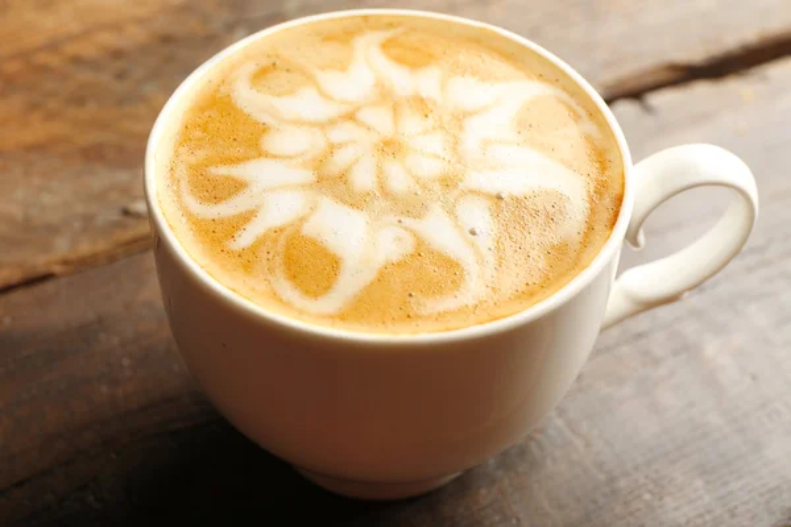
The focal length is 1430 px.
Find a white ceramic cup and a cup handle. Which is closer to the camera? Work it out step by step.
White ceramic cup: pixel (446, 373), depth ≈ 27.1 cm
Cup handle: pixel (700, 250), depth ≈ 32.2 cm
Depths: 27.1 < 32.2
Answer: white ceramic cup
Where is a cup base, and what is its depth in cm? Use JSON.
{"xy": [375, 486], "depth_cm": 31.4}
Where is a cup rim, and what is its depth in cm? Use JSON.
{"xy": [381, 336], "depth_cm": 26.5}
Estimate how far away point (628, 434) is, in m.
0.340
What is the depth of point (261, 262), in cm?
28.4
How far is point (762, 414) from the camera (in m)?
0.346
